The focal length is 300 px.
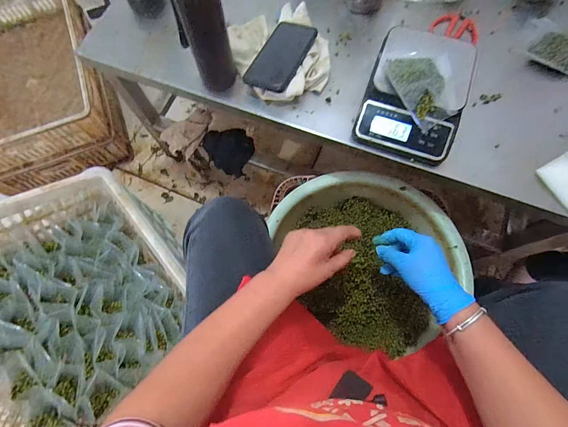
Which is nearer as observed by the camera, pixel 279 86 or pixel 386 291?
pixel 279 86

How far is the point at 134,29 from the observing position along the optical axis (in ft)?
1.979

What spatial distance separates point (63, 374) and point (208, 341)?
0.355 m

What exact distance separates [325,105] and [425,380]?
459mm

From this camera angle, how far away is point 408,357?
48.8 cm

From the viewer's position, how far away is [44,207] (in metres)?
0.605

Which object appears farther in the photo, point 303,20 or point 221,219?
point 303,20

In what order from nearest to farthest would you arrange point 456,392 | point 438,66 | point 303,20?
1. point 456,392
2. point 438,66
3. point 303,20

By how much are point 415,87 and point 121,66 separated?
510 mm

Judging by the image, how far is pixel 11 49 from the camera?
100.6 cm

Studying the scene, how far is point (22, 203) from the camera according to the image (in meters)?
0.571

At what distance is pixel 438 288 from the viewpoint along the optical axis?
38.1 centimetres

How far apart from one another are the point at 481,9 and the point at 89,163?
3.539 feet

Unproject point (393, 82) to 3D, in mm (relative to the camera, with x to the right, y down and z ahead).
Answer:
(166, -199, 461)

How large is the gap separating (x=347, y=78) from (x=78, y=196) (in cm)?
59.5

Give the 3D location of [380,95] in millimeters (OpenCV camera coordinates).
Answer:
(154, -190, 488)

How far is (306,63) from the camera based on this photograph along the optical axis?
53.7cm

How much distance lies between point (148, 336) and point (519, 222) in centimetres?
80.6

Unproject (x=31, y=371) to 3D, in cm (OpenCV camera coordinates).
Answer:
(-40.6, 25.4, 49.0)

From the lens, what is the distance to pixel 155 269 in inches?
24.06

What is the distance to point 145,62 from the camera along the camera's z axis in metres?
0.568

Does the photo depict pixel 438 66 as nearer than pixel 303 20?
Yes

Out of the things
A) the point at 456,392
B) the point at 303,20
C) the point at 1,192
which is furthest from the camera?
the point at 1,192
